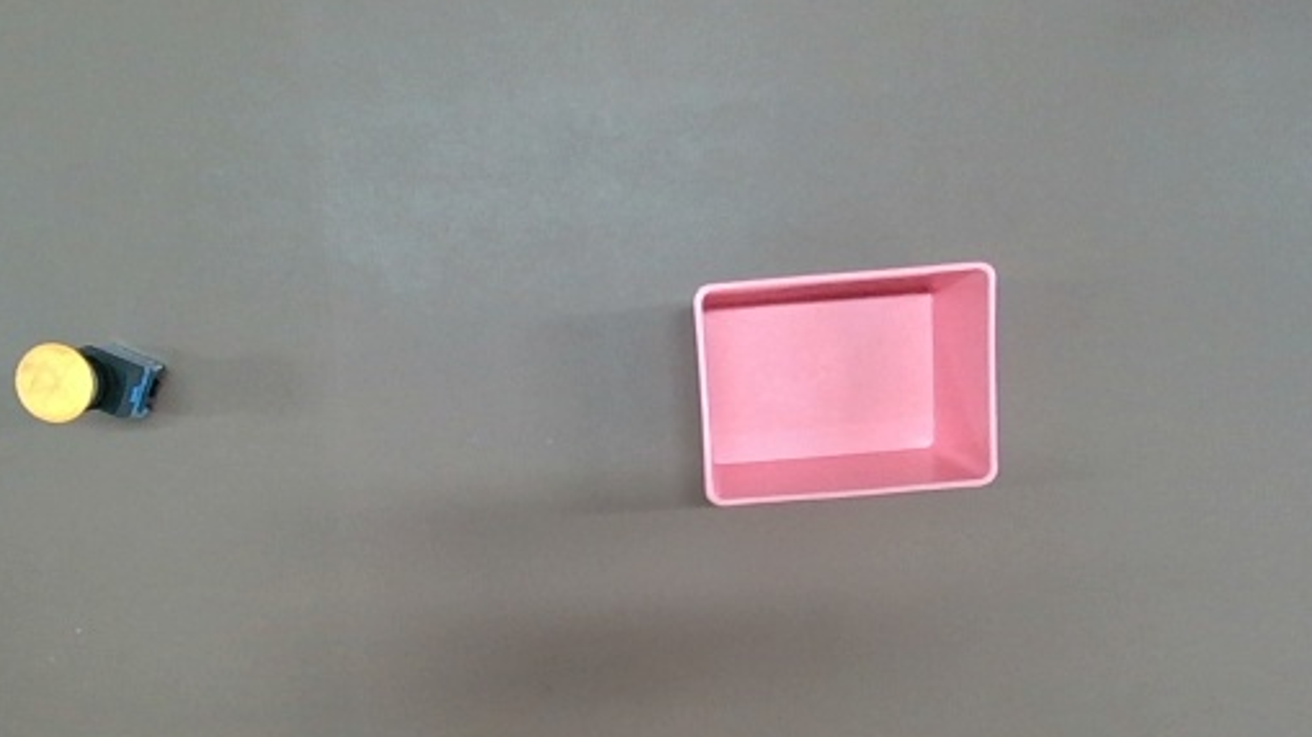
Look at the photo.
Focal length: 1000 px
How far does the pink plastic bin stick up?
As it sits, the pink plastic bin is 2.2 in tall.
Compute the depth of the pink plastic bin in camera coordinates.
In camera coordinates, the pink plastic bin has a depth of 21.7 in.
